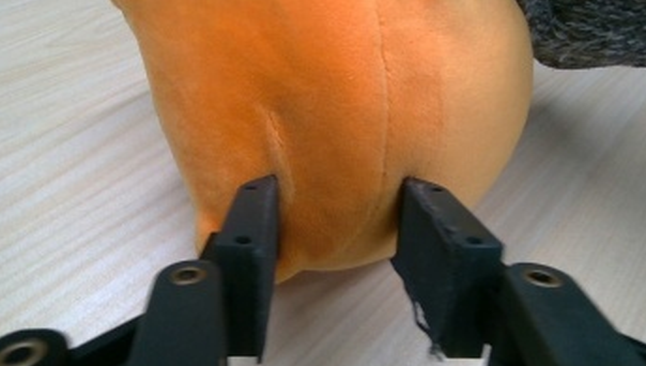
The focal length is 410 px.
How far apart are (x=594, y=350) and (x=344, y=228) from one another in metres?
0.06

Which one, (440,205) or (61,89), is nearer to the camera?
(440,205)

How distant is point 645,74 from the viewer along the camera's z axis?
0.26 metres

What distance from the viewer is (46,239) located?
144 mm

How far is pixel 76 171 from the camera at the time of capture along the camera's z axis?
0.16 metres

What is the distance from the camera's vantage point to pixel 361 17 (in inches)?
3.41

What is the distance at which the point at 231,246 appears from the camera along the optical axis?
0.07 metres

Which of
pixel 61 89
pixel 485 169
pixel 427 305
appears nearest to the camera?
pixel 427 305

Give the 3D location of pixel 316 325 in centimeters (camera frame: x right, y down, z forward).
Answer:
(-0.2, 4.9, 13.8)

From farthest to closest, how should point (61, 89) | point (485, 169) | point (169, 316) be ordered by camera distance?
point (61, 89)
point (485, 169)
point (169, 316)

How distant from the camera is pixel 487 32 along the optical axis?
0.329 ft

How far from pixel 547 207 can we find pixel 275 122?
14.5 cm

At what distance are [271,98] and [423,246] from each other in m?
0.05

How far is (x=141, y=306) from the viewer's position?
0.13 m

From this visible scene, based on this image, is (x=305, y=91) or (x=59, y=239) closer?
(x=305, y=91)

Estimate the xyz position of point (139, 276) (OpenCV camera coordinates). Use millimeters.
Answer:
(-65, 33, 140)

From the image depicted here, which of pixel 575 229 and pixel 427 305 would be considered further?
pixel 575 229

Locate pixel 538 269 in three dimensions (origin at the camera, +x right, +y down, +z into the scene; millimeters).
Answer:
(37, 15, 72)

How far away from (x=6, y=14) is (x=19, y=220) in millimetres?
152

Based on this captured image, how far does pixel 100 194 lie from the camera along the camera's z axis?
0.16 meters

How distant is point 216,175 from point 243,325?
4.2 cm

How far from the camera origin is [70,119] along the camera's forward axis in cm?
18.2
